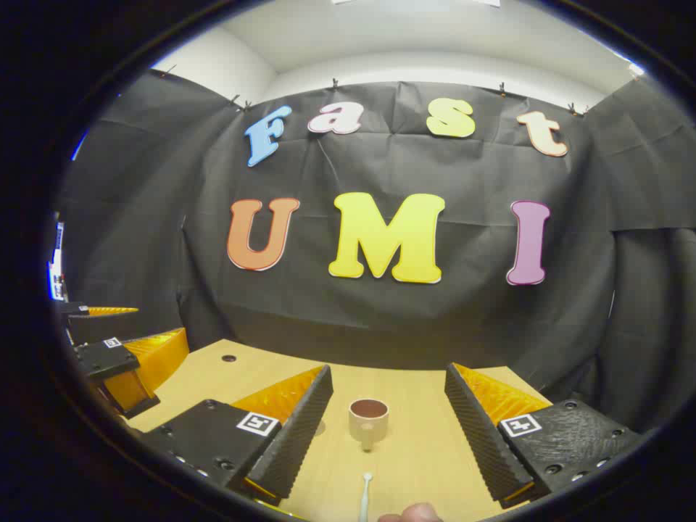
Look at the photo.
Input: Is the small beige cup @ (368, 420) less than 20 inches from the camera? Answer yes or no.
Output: Yes
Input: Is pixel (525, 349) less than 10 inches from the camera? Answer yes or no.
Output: No
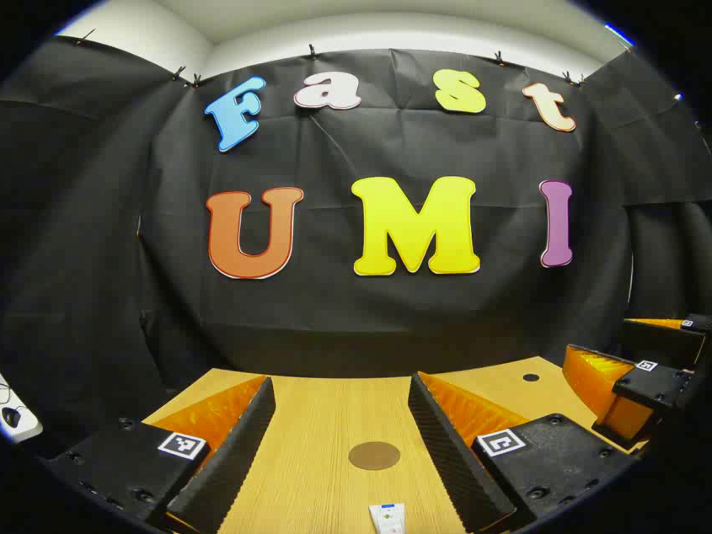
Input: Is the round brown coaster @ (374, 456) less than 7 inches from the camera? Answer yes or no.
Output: No
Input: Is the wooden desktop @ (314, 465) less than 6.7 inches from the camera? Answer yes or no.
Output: No
